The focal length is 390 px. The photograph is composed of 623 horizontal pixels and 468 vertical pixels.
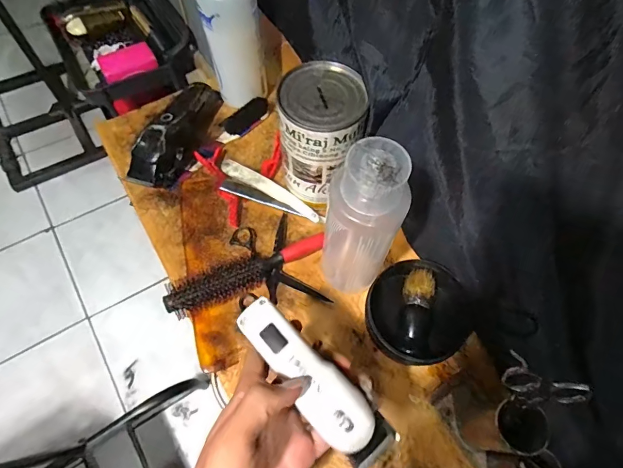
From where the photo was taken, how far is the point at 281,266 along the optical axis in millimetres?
429

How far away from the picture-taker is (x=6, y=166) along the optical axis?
1690mm

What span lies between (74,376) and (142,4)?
1141mm

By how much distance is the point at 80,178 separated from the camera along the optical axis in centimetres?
175.0

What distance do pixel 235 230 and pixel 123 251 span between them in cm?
125.7

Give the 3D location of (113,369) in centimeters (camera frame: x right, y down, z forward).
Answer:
(-62.6, 42.7, 125.4)

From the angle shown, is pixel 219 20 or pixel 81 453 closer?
pixel 219 20

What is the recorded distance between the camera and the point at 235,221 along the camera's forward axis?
0.452m

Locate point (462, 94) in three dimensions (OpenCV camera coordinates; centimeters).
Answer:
(10.5, -9.7, 26.9)

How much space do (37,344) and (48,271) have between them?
0.837ft

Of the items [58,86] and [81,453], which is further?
[58,86]

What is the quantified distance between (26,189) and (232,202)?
62.99 inches

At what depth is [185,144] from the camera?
1.555ft

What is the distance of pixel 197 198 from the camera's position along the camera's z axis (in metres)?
0.469

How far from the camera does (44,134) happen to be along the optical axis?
172.6 centimetres

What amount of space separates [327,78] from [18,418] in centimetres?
139.6

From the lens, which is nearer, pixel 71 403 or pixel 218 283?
pixel 218 283

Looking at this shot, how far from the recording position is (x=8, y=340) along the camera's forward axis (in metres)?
1.313

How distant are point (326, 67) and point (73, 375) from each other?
1.317 meters

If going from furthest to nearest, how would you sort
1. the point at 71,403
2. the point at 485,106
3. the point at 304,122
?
1. the point at 71,403
2. the point at 304,122
3. the point at 485,106

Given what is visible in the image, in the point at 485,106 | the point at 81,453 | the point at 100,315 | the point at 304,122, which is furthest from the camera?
the point at 100,315

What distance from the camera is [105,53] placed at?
1.005 m

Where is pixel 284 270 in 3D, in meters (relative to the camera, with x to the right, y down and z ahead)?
(-0.029, 0.040, 0.433)
